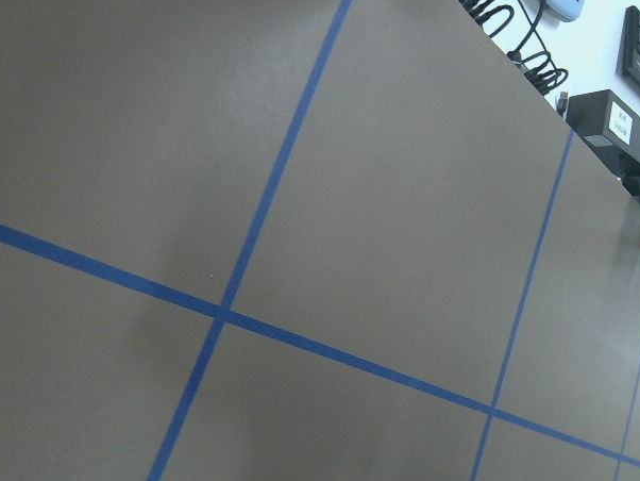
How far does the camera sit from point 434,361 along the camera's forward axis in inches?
21.39

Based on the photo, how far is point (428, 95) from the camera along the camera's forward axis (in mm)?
521

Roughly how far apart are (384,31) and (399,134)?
10.0 cm

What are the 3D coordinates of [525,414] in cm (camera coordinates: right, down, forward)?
(27.1, 22.9, 65.4)

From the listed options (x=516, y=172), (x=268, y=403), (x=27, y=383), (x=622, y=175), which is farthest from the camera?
(x=622, y=175)

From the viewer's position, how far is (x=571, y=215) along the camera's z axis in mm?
703

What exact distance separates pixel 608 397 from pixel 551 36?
0.597m

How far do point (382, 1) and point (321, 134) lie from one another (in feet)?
0.497

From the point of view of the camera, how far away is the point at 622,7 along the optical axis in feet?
3.196

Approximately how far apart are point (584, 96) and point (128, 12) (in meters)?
0.790

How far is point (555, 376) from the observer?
2.284ft

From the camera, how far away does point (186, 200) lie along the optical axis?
0.371 meters

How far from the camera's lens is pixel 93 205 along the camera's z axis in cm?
33.3

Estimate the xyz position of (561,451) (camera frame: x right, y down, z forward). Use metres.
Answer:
(0.348, 0.304, 0.715)

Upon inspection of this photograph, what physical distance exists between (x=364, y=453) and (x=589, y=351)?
45.2cm

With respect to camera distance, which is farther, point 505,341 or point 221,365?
point 505,341

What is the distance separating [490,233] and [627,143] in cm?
46.3

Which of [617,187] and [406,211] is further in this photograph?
[617,187]

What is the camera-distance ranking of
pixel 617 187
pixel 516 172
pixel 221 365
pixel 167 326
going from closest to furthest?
pixel 167 326, pixel 221 365, pixel 516 172, pixel 617 187

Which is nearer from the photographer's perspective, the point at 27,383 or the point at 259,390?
the point at 27,383

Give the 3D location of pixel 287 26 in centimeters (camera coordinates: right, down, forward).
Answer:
(-2.7, -18.1, 41.7)

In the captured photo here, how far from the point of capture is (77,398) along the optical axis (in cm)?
33.1

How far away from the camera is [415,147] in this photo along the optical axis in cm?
51.2
